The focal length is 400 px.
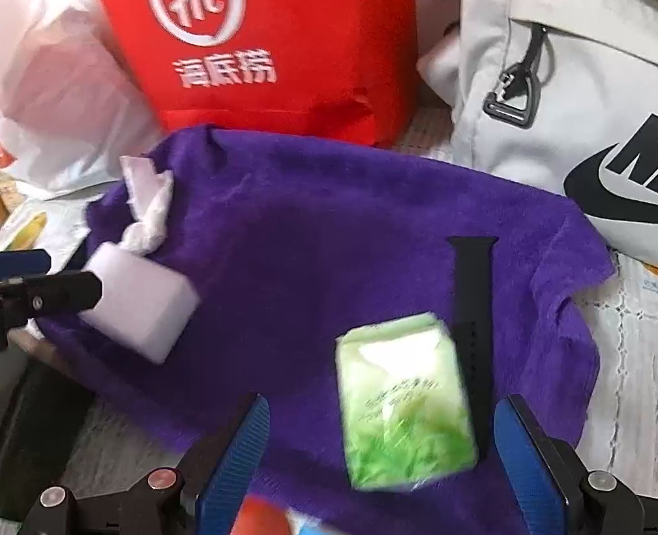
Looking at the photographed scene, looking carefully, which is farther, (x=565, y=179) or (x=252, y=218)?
(x=252, y=218)

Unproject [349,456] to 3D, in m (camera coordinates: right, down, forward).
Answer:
(0.008, 0.083, 0.162)

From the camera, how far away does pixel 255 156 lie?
303 mm

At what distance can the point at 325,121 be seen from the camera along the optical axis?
0.905 feet

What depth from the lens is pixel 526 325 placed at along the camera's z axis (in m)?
0.193

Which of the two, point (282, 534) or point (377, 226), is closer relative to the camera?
point (282, 534)

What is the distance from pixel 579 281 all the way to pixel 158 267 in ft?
0.781

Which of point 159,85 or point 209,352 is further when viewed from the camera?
point 159,85

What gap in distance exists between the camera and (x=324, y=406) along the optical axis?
19.8 cm

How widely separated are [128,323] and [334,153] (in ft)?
0.568

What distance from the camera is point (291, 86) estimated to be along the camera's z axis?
260 mm

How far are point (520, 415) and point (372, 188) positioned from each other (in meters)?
0.202

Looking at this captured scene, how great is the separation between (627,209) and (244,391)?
0.797 ft

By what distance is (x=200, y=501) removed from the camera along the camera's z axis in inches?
2.70

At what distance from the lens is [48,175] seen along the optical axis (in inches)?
13.26

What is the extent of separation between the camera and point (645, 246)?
0.188 meters

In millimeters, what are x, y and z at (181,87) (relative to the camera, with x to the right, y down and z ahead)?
(-128, -152, 300)
